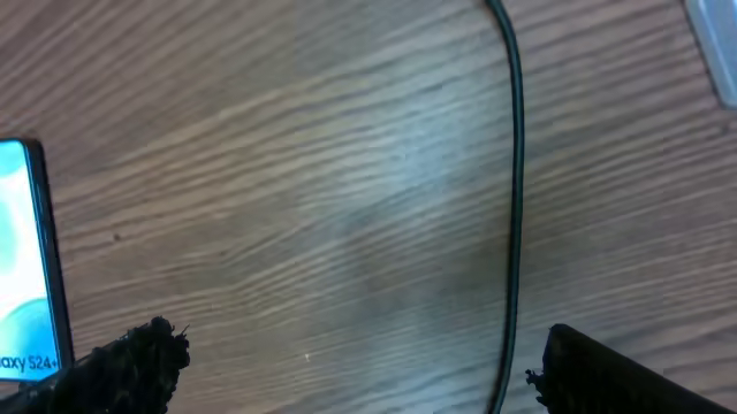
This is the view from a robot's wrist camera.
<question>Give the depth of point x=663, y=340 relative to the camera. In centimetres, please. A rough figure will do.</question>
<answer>About 16 centimetres from the camera.</answer>
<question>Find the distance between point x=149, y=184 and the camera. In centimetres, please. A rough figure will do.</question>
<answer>It's roughly 22 centimetres from the lens.</answer>
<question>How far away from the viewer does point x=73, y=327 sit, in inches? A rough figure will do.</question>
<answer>Depth: 10 inches.</answer>
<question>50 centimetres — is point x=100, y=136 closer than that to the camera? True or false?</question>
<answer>True</answer>
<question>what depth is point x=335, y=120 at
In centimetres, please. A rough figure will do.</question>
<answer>That's 19 centimetres.</answer>
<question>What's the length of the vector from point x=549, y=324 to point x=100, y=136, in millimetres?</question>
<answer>It's about 270 millimetres.</answer>
